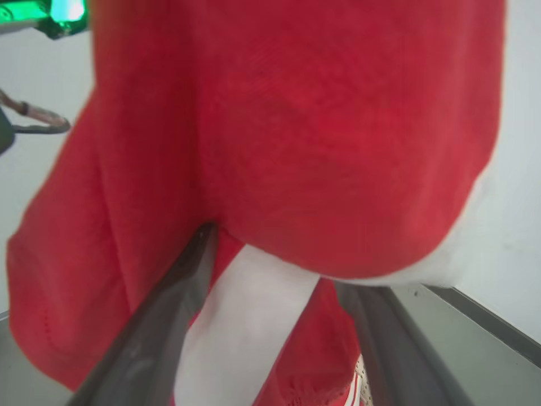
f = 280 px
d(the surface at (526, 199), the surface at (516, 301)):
8.3 inches.
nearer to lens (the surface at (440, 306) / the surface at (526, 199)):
The surface at (526, 199).
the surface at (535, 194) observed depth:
16.2 inches.
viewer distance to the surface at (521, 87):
15.2 inches.
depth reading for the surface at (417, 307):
24.8 inches.
